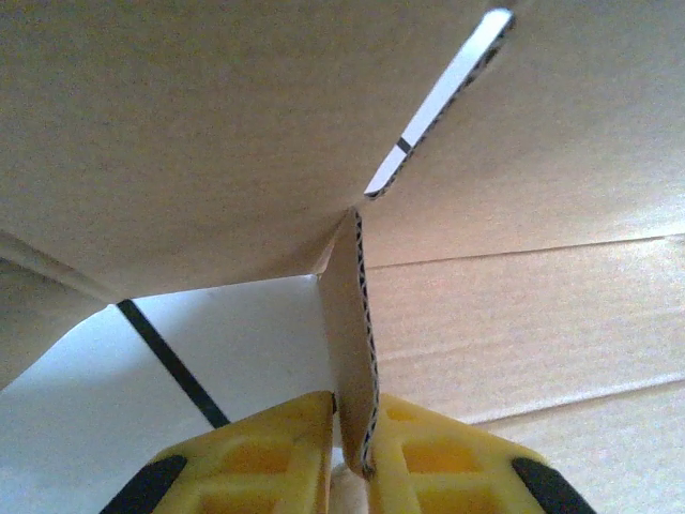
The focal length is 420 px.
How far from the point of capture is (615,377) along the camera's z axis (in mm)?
124

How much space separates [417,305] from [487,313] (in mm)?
21

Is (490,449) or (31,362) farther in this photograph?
(31,362)

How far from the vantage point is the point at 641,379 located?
0.13 metres

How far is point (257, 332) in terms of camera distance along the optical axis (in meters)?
0.11

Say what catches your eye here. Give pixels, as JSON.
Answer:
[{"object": "paper box", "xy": [214, 129]}]

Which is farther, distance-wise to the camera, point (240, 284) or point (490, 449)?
point (240, 284)

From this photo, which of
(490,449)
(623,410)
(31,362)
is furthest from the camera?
(623,410)

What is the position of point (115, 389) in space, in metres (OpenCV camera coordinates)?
(-0.055, 0.032, 0.103)

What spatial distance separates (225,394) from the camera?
0.11m

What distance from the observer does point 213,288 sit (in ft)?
0.38

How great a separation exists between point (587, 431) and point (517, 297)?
4.1cm

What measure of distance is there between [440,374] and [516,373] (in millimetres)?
23

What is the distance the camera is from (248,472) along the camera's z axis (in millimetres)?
71

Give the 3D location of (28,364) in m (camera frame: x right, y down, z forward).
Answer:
(-0.074, 0.025, 0.100)

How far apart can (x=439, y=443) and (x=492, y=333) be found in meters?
0.06

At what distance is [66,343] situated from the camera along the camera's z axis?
0.344ft

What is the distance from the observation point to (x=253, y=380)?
110 mm
